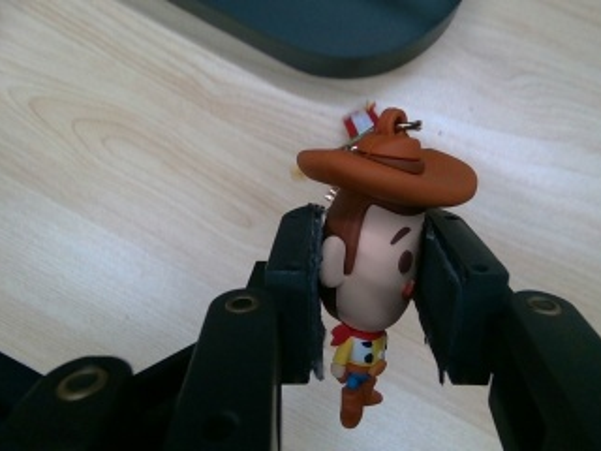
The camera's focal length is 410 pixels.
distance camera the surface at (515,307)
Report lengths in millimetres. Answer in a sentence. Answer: The surface at (515,307) appears at a camera distance of 69 mm.
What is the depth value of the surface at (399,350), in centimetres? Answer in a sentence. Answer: The distance between the lens and the surface at (399,350) is 23.4 cm.
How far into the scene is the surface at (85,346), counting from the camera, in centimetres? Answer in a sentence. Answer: Measured from the camera, the surface at (85,346) is 25.0 cm away.
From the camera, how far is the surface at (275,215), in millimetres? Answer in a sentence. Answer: The distance from the camera to the surface at (275,215) is 244 mm.
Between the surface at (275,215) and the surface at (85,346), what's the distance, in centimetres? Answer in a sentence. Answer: In the real scene, the surface at (275,215) and the surface at (85,346) are separated by 13.5 cm, point to point.
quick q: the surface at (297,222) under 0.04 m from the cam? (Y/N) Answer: N.
